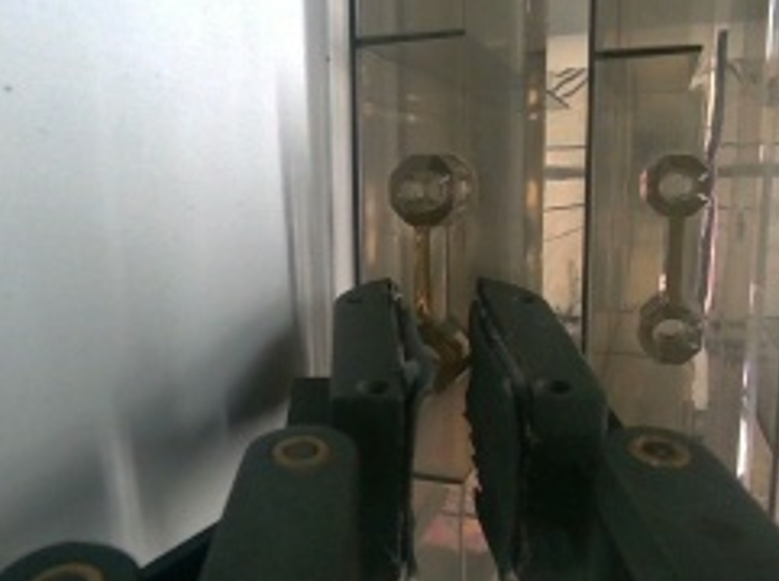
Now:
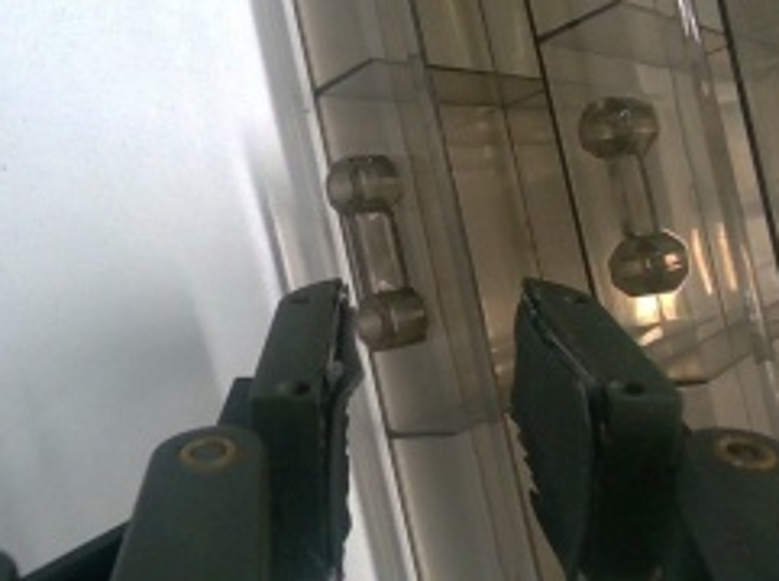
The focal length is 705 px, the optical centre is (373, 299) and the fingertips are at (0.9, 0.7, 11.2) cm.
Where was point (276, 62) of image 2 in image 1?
out of view
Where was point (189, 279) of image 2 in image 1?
[211, 273]
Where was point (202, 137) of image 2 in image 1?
[239, 77]
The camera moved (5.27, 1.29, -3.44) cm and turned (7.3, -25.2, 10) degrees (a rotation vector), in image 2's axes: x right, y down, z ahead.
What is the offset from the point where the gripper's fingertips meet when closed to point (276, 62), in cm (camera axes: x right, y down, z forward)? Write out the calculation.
Same point in image 1: out of view, so can't triangulate
Depth ≈ 14.5 cm
Right of the camera = (x - centre x) × depth / focal length = (276 - 373) × 14.5 / 705 = -2.0 cm
Down from the camera = (y - centre y) × depth / focal length = (62 - 299) × 14.5 / 705 = -4.9 cm
Offset = (right, down, depth) - fingertips = (-2.0, -4.9, 14.5) - (0.9, 0.7, 11.2) = (-2.9, -5.6, 3.3) cm
Between the fingers? no
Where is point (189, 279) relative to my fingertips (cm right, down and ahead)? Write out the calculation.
Same point in image 1: (211, 273)
Lens distortion: small
Without the rotation = (211, 273) rotated by (-7.3, 25.2, -10) degrees = (531, 365)
Shift in x = 531 - 189 = 342 px
Pixels from centre = 531 - 373 = 158 px
Depth = (focal length × move right - pixels from centre × move ahead) / shift = (705 × 5.27 - 158 × (-3.44)) / 342 = (3715.35 - (-543.52)) / 342 = 4258.87 / 342 = 12.5 cm
Right of the camera = (x - centre x) × depth / focal length = (189 - 373) × 12.5 / 705 = -3.3 cm
Down from the camera = (y - centre y) × depth / focal length = (279 - 299) × 12.5 / 705 = -0.4 cm
Offset = (right, down, depth) - fingertips = (-3.3, -0.4, 12.5) - (0.9, 0.7, 11.2) = (-4.2, -1.1, 1.3) cm
Between the fingers? no
